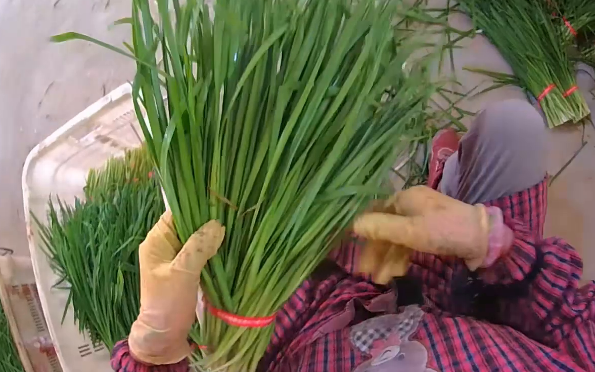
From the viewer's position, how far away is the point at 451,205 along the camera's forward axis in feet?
0.85

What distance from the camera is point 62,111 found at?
1.02 metres

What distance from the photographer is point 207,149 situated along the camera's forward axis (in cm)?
24.8

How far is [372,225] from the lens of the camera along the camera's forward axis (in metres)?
0.26

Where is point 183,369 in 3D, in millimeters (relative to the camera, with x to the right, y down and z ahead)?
(-102, 182, 251)

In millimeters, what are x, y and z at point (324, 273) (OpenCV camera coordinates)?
(41, 127, 440)

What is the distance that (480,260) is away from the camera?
0.25 metres

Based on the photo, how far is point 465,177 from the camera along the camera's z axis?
1.235 ft

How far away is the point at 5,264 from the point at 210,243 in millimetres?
951

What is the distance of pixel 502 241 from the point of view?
0.778ft

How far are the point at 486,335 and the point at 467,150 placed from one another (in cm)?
24.5

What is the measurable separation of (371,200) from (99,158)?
2.533 feet

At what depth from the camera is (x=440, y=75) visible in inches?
29.08

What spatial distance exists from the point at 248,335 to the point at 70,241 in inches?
24.81

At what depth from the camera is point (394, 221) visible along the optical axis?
10.30 inches

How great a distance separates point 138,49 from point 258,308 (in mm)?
253

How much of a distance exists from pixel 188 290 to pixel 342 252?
0.853 ft

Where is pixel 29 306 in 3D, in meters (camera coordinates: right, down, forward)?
(-0.861, 0.440, 0.691)
